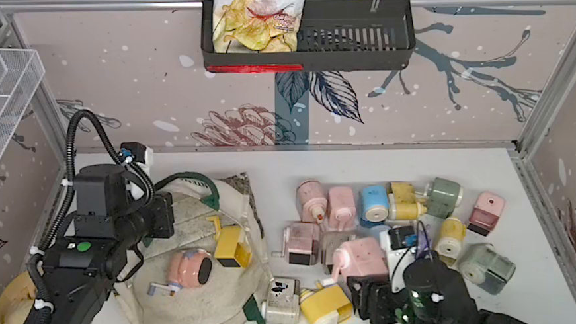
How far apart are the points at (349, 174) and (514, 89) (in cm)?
44.1
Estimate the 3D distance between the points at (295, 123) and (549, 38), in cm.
59.5
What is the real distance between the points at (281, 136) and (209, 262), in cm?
42.6
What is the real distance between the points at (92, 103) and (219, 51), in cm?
43.9
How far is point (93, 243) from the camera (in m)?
0.583
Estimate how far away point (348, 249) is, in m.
0.782
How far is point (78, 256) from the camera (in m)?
0.565
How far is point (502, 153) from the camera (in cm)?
122.9
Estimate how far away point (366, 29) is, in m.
0.962
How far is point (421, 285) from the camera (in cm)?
58.5
